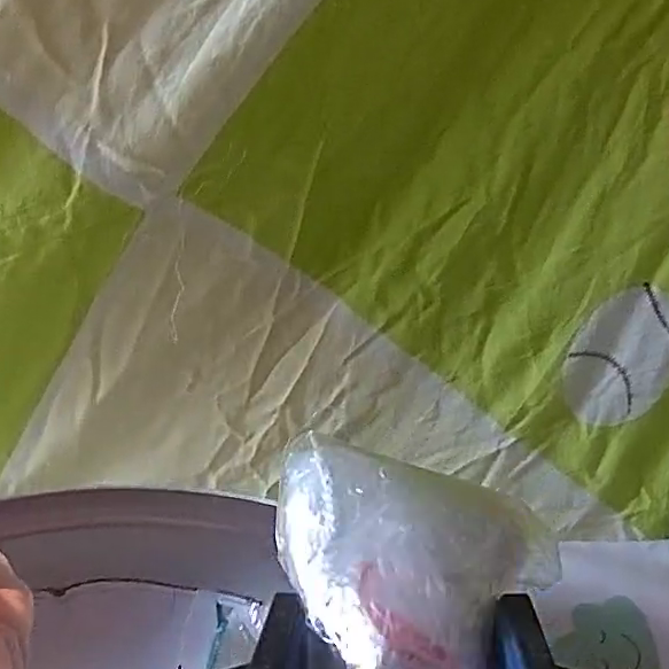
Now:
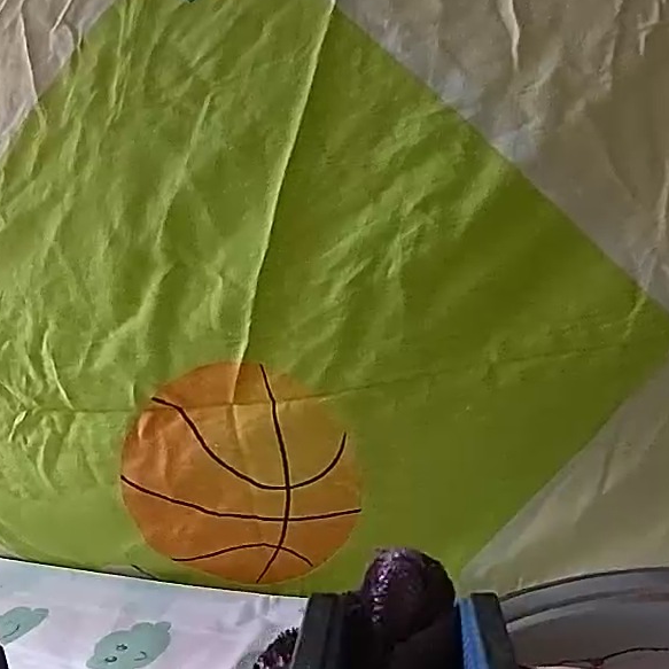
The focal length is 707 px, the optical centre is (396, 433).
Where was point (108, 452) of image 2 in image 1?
out of view
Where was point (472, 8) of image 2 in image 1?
out of view
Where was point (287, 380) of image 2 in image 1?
out of view
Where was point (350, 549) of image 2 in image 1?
out of view
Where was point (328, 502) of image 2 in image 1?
out of view
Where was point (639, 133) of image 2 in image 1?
[72, 2]
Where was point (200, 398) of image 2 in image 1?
out of view
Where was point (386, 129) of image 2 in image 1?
out of view
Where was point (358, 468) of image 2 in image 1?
out of view
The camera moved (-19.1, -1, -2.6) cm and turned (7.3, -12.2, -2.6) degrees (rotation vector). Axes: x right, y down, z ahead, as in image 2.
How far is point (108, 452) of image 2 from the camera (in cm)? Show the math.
Same point in image 1: out of view, so can't triangulate
Depth by eye ≈ 39.7 cm
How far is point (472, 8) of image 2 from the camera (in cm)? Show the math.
Same point in image 1: out of view, so can't triangulate
Depth by eye ≈ 29.7 cm
